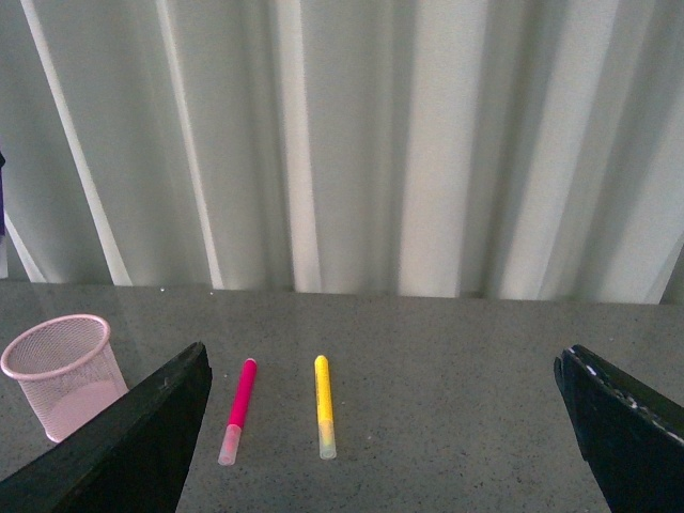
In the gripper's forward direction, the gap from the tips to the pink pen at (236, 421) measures 21.6 centimetres.
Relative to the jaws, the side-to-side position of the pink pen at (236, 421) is 11.6 centimetres left.
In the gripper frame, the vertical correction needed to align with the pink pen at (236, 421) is 28.8 centimetres down.
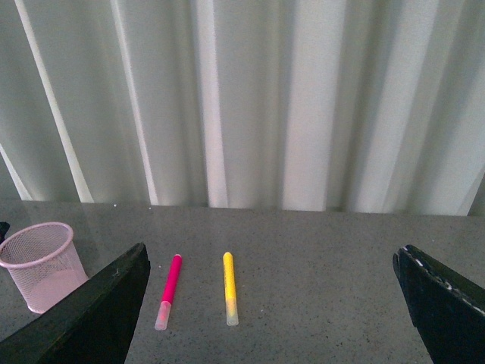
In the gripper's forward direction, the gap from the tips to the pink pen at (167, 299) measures 21.6 centimetres.
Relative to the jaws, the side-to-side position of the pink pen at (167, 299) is 11.6 centimetres left.
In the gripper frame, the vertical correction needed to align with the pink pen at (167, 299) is 28.7 centimetres down.
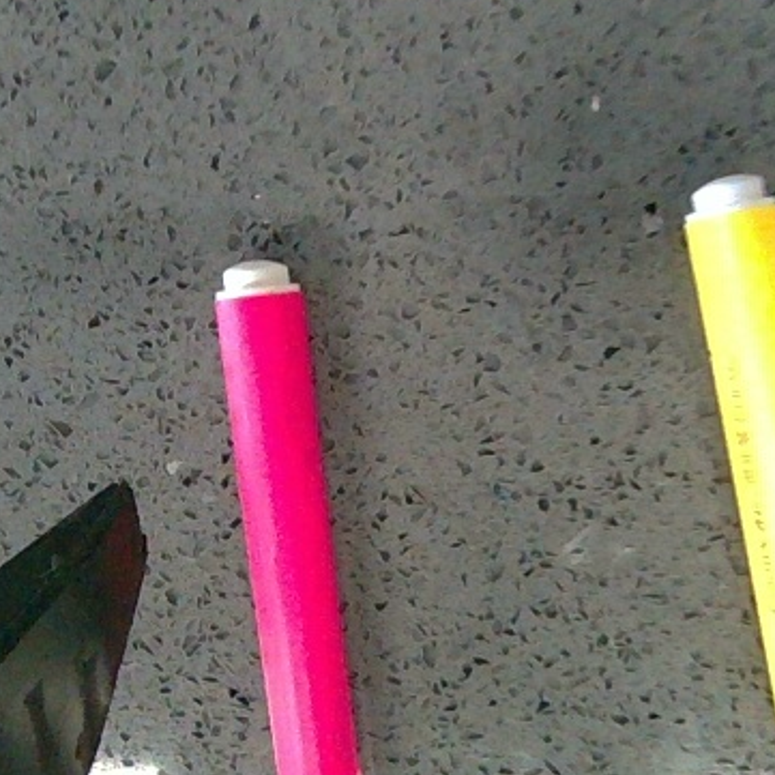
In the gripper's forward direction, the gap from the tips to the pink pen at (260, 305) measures 5.4 centimetres.
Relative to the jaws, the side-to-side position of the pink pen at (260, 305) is 3.3 centimetres left.
